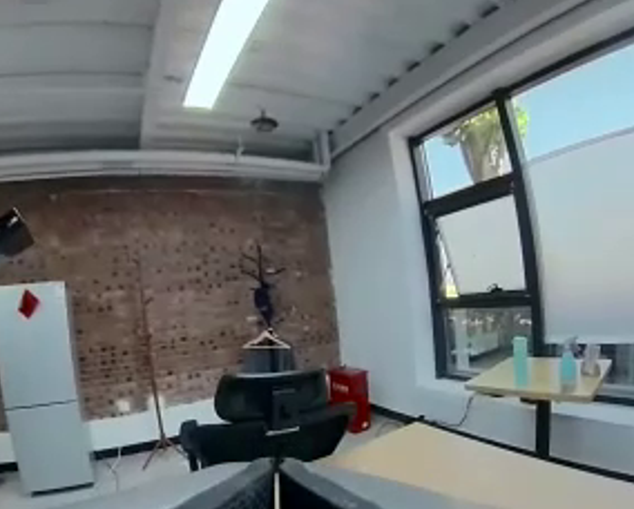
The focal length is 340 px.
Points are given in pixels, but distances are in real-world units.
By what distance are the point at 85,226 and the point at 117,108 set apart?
3.469 feet

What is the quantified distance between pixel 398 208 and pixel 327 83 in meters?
1.199

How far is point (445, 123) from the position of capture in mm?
2792

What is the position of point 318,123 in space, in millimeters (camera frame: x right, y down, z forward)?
(25, -1303, 3315)

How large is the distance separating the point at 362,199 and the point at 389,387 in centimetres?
183.0

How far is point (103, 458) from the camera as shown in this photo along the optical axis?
7.350 feet

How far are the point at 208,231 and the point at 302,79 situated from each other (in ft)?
5.268

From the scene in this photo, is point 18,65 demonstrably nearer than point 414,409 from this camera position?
Yes

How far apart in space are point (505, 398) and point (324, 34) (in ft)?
8.976

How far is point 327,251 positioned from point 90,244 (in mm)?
2432

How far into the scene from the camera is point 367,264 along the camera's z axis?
130.79 inches

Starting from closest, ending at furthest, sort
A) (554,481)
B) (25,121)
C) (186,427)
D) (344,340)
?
(554,481) < (186,427) < (25,121) < (344,340)

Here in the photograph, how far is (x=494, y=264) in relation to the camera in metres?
2.534

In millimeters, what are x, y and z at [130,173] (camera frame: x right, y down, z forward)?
(-1600, -750, 2675)

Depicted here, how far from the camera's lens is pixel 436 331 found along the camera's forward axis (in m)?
2.923

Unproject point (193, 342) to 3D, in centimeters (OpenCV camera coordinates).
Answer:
(-114.8, 80.9, 291.4)

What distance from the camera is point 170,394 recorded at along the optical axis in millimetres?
2724

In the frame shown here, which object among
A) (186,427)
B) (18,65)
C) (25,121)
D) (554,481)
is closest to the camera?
(554,481)

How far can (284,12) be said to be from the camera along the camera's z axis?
6.046 ft

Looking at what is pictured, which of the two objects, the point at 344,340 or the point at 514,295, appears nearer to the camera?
the point at 514,295

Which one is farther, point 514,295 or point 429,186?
point 429,186

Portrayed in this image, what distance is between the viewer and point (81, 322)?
8.012ft

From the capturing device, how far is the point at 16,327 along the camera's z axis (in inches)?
67.63
